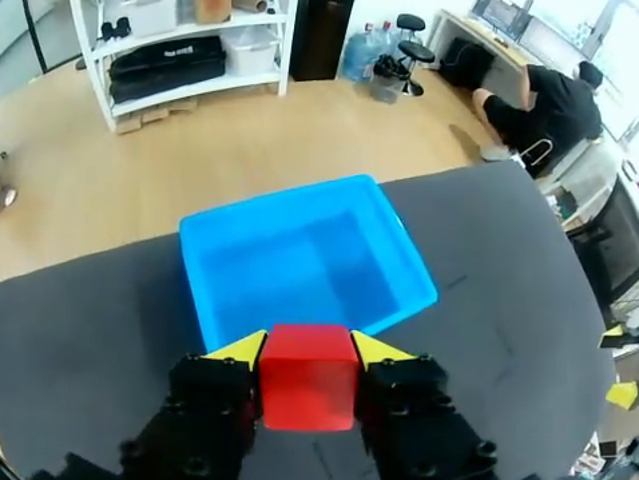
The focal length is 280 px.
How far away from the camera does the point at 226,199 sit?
1208 mm

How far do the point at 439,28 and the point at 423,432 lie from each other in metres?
2.815

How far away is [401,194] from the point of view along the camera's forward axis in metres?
0.425

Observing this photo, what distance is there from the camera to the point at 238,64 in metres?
1.343

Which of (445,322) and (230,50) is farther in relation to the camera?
(230,50)

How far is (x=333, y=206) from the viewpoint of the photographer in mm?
350

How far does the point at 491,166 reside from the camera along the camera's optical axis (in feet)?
1.711

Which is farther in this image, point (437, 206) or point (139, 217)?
point (139, 217)

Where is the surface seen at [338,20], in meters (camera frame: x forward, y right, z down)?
(1.375, 0.138, -1.374)

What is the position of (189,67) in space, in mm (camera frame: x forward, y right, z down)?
(1242, -728, -967)

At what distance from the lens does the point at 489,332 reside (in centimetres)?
33.9

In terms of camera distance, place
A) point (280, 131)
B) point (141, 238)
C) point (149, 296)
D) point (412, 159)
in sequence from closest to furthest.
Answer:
point (149, 296) → point (141, 238) → point (280, 131) → point (412, 159)

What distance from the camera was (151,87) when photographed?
1.208m

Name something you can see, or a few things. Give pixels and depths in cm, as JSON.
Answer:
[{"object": "red cube", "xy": [306, 375], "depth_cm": 8.9}, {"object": "blue box", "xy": [301, 258], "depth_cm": 33.9}]

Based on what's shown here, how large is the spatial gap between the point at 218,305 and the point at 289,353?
22.6 cm

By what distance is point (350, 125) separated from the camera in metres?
1.612

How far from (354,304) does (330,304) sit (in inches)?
1.14

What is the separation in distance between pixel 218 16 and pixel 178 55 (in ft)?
1.354
